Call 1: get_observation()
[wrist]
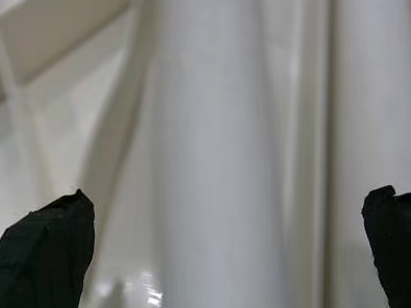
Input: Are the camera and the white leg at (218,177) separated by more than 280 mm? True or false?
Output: false
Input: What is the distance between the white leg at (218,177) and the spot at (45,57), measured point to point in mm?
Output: 102 mm
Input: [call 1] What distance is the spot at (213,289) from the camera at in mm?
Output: 103 mm
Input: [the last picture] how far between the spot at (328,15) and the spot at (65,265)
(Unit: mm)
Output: 157 mm
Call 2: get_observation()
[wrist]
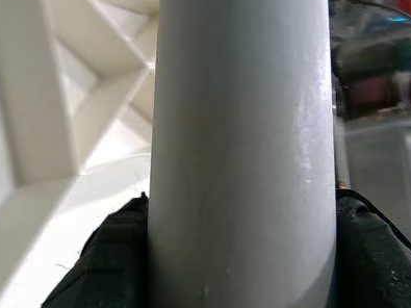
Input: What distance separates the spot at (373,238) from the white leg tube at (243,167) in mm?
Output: 26 mm
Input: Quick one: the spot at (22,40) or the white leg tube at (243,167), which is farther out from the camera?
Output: the spot at (22,40)
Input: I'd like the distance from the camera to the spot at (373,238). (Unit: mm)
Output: 73 mm
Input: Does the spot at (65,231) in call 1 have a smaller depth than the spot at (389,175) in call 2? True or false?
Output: true
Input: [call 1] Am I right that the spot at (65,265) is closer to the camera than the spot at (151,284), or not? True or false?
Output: true
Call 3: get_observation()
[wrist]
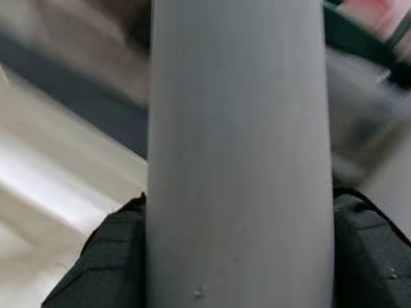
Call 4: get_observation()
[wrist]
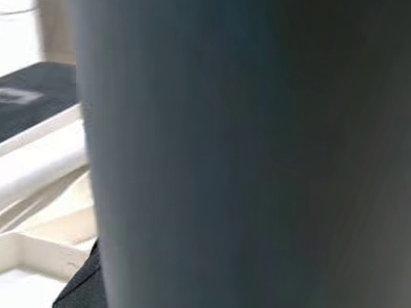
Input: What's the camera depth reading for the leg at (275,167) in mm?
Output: 51 mm
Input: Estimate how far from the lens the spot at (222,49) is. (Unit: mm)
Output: 48 mm
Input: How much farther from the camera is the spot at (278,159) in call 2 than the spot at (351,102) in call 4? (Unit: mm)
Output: 20 mm
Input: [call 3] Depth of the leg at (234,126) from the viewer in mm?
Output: 69 mm
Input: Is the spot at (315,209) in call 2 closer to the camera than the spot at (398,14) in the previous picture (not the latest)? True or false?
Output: true
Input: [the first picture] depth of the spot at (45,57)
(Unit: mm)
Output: 178 mm
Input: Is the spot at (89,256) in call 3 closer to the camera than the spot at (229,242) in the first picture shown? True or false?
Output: true
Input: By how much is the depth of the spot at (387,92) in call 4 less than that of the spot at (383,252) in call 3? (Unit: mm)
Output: 21 mm
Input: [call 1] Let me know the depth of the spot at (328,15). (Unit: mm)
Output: 188 mm
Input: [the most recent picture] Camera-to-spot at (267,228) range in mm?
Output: 53 mm
